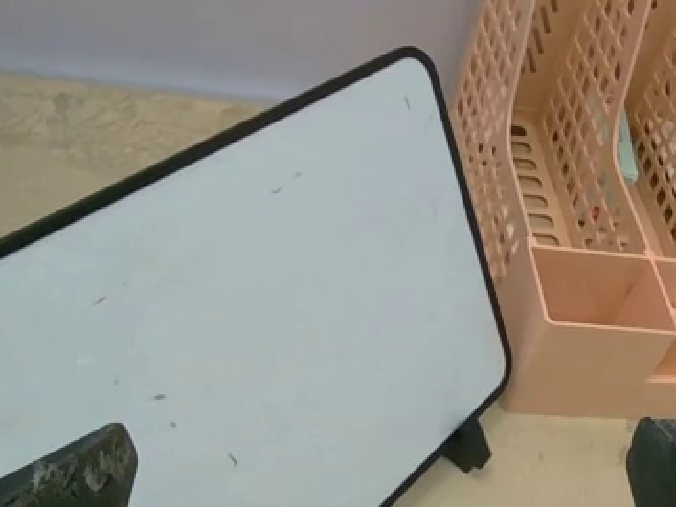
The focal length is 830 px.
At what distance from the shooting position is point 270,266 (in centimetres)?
36.4

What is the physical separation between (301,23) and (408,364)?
0.357 meters

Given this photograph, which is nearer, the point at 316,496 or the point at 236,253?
the point at 236,253

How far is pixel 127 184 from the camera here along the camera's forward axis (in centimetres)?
32.3

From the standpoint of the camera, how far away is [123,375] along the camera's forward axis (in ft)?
1.059

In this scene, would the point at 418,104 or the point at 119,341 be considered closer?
the point at 119,341

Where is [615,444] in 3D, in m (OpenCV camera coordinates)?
(0.177, 0.122, 0.502)

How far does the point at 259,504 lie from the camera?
1.208ft

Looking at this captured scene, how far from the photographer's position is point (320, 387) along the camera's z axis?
1.271 feet

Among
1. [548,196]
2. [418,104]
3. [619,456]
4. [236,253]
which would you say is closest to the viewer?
[236,253]

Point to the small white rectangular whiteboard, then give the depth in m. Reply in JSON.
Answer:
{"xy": [190, 341], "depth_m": 0.341}

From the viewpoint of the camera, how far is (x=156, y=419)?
1.091 feet

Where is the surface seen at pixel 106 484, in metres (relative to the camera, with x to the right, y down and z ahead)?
(-0.036, 0.037, 0.132)

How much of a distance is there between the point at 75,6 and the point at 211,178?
392 mm

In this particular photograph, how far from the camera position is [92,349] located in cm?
31.5

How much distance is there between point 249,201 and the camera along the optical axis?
13.99 inches

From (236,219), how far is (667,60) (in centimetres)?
46.2

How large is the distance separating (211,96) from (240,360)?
38.3 cm
